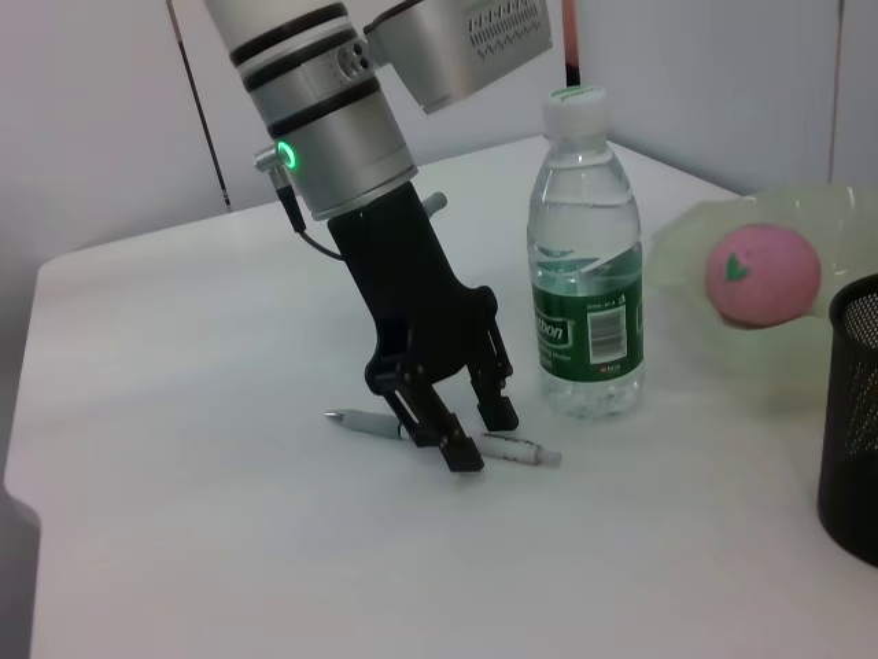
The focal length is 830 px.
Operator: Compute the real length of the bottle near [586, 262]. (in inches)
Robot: 6.9 inches end to end.
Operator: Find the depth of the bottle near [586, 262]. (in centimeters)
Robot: I'd say 42.0 centimeters.
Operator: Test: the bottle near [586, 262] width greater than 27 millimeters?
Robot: yes
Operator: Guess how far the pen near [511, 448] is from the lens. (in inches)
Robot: The pen near [511, 448] sits about 18.1 inches away.
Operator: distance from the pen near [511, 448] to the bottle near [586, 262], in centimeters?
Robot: Somewhere around 11.3 centimeters.
